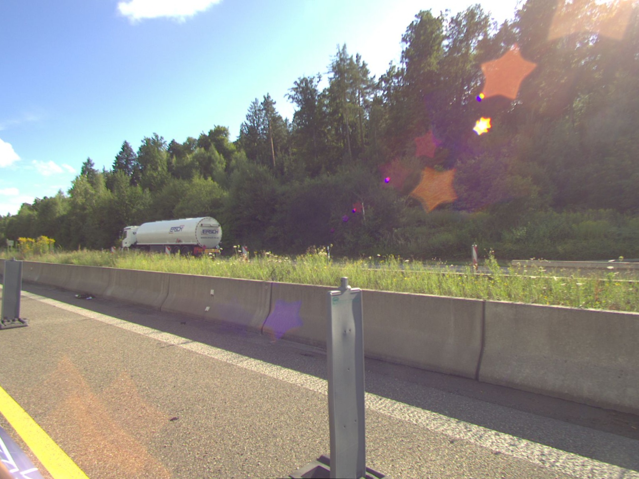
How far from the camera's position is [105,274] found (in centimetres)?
1157

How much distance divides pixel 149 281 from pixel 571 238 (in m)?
24.2

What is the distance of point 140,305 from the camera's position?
30.6 feet

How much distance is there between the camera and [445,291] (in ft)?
16.8

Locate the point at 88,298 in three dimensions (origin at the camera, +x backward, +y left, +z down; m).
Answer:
(-11.31, 6.64, 1.65)

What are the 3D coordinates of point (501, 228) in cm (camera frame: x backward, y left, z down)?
(-3053, -1377, -85)

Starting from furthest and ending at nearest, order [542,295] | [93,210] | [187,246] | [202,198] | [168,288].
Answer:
[93,210] > [202,198] > [187,246] > [168,288] > [542,295]

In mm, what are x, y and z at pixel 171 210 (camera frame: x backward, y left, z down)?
(-50454, 18820, -3658)

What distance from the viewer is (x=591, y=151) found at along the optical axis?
3891cm

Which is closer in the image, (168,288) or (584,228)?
(168,288)

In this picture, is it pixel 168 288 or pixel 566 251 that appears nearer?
pixel 168 288

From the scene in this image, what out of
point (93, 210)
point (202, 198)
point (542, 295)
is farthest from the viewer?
point (93, 210)

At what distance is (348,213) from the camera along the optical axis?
113 ft

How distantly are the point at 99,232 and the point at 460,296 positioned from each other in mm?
74452

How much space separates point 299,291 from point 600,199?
122 feet

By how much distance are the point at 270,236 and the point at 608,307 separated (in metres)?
35.8

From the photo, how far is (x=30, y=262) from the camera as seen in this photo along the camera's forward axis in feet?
60.7

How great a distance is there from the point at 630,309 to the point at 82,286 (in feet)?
44.7

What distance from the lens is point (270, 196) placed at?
4119 cm

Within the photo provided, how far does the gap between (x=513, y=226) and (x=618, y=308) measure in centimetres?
2588

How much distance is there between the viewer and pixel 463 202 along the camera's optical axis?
36.6 meters

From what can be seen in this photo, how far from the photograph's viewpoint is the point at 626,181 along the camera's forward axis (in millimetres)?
29746

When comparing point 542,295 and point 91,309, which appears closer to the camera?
point 542,295
